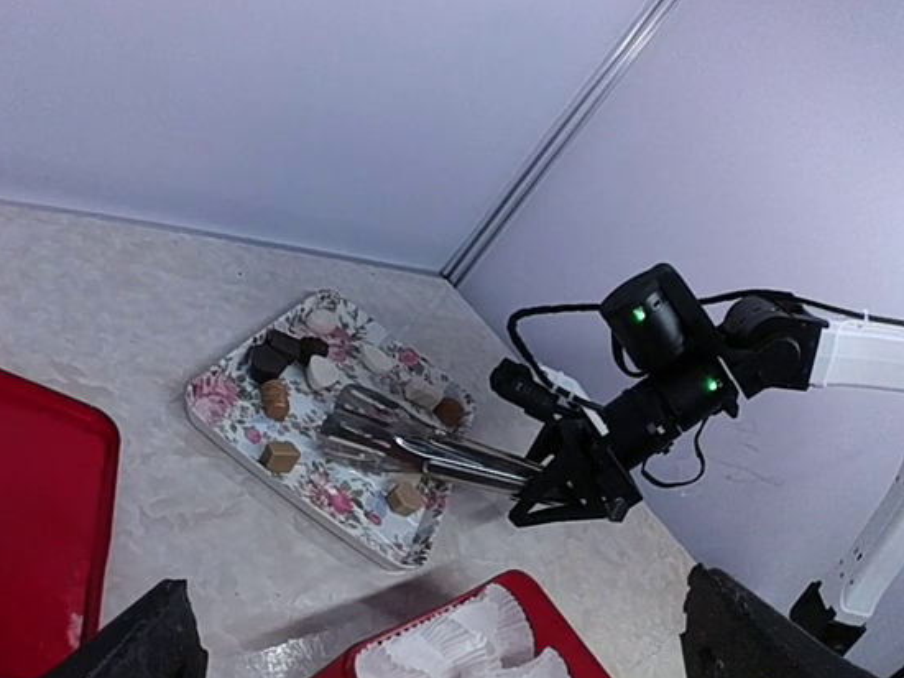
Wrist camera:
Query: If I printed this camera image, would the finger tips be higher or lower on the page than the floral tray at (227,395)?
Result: lower
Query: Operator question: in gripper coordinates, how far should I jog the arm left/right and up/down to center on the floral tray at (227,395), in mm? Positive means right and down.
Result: (-158, 147)
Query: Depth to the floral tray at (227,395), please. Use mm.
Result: 426
